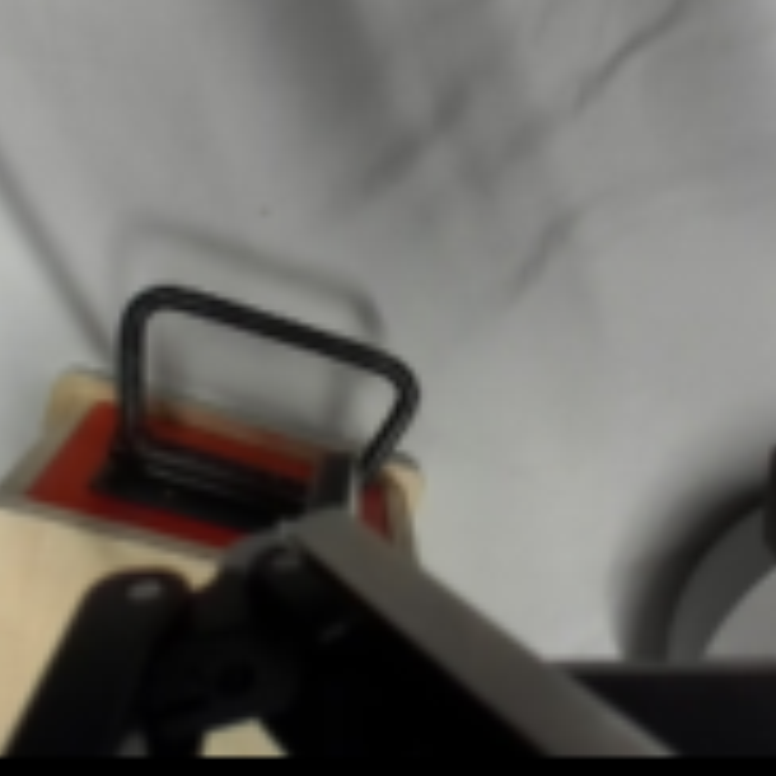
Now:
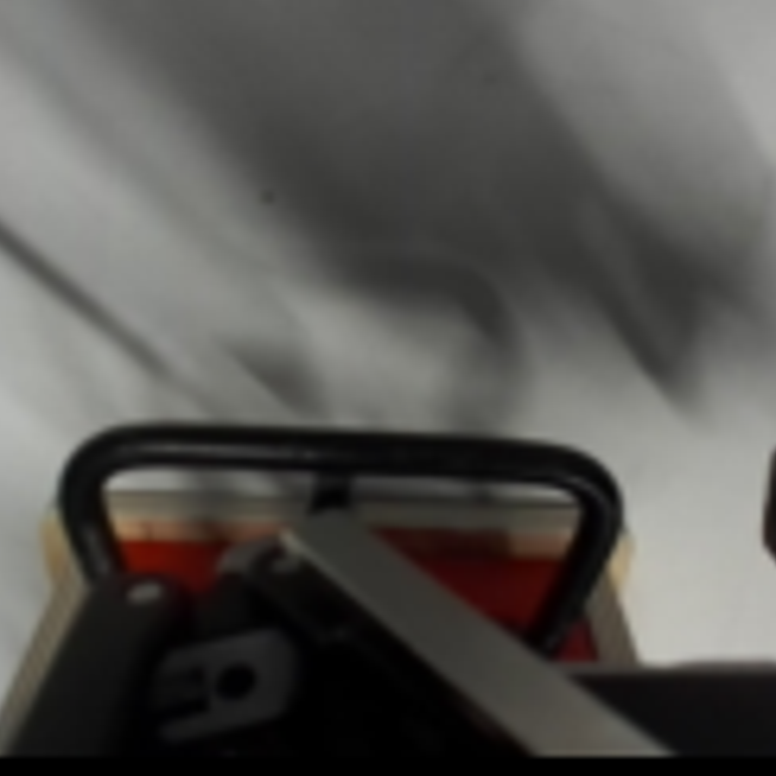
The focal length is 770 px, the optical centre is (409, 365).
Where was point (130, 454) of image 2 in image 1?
[167, 300]
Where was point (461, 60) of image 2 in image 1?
[377, 170]
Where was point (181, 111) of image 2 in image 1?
[232, 156]
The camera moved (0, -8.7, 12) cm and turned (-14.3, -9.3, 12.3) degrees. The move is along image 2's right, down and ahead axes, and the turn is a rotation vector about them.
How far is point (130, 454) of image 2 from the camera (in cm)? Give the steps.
Match in image 1: (167, 300)
Lens distortion: small
Corrected for the turn = (167, 300) rotated by (14.3, 9.3, -12.3) degrees = (262, 147)
Shift in y = 147 - 454 = -307 px
Pixels from centre = 147 - 365 = -218 px
Depth = (focal length · move down - pixels from centre · move ahead) / shift = (770 · (-8.7) - (-218) · 12) / (-307) = (-6699 - (-2616)) / (-307) = -4083 / (-307) = 13.3 cm
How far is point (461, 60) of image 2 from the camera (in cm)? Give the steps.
Match in image 1: (377, 170)
Lens distortion: small
Corrected for the turn = (377, 170) rotated by (14.3, 9.3, -12.3) degrees = (438, -54)
Shift in y = -54 - 60 = -114 px
Pixels from centre = -54 - 365 = -419 px
Depth = (focal length · move down - pixels from centre · move ahead) / shift = (770 · (-8.7) - (-419) · 12) / (-114) = (-6699 - (-5028)) / (-114) = -1671 / (-114) = 14.7 cm
